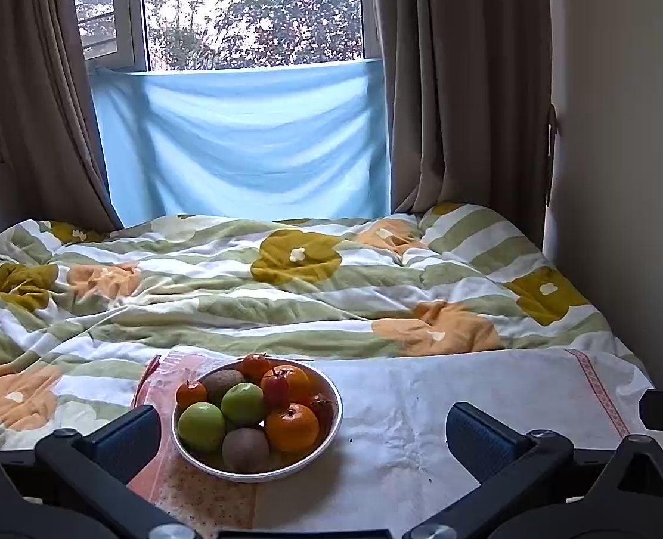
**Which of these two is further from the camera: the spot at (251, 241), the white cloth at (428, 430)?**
spot at (251, 241)

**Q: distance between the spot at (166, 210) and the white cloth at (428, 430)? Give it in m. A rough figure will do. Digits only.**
1.6

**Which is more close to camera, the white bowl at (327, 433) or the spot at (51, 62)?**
white bowl at (327, 433)

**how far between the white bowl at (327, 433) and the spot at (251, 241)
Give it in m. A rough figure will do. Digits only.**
1.0

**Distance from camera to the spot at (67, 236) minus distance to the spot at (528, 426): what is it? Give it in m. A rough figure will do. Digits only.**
1.0

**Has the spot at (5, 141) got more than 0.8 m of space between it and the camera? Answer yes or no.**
Yes.

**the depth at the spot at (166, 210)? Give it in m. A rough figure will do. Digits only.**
1.8

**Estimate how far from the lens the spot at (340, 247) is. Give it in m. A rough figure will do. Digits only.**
1.2

